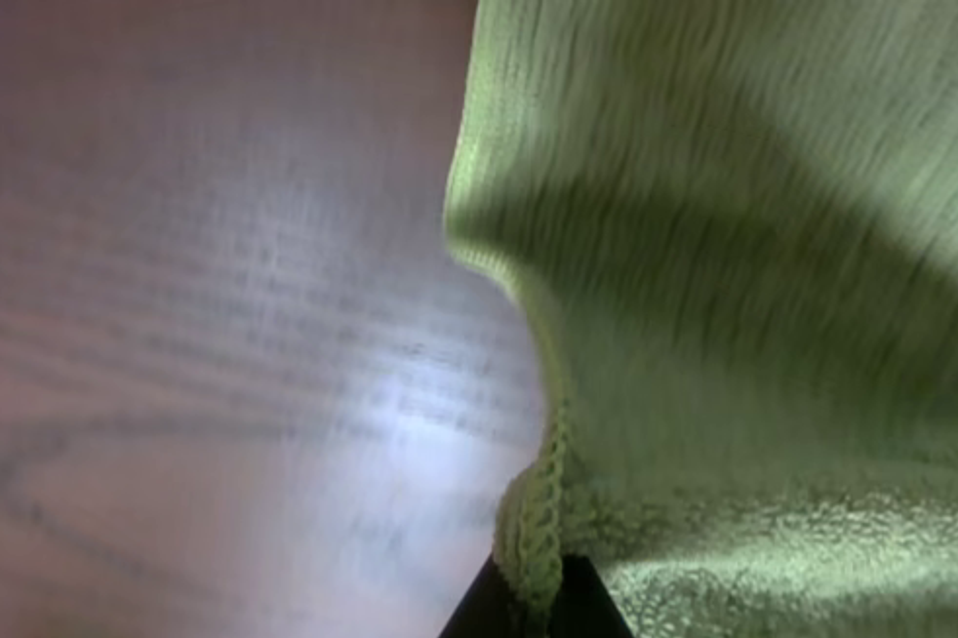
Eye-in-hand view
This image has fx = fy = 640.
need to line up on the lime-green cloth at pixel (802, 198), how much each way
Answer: Move 5.6 cm to the right and 4.4 cm up.
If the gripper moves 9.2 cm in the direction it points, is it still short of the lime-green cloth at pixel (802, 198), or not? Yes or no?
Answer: No
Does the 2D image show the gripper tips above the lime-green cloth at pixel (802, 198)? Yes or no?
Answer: No.
